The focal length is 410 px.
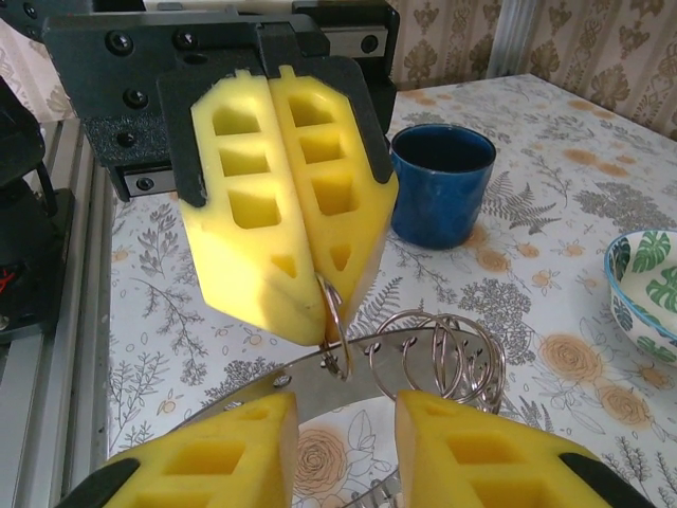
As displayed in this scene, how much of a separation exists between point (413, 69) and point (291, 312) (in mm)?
767

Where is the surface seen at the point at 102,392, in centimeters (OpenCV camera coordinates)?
(-16.1, 9.3, 27.5)

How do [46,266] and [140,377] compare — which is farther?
[46,266]

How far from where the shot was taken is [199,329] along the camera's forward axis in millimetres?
313

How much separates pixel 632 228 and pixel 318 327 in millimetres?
439

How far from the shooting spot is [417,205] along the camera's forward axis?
1.152 feet

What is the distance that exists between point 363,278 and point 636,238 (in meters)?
0.314

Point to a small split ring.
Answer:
[334, 312]

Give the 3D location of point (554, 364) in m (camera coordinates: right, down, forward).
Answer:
(0.151, 0.079, 0.291)

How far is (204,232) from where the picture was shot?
85 millimetres

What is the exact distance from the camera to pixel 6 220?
316mm

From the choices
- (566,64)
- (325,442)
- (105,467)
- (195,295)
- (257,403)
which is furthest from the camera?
(566,64)

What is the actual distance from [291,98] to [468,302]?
0.886 feet

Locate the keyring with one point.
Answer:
[317, 376]

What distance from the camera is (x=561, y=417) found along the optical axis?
26.1cm

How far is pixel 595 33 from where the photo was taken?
63.9 centimetres

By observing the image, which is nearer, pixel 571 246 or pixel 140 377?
pixel 140 377

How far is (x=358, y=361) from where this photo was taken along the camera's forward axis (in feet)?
0.341

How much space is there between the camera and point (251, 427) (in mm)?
73
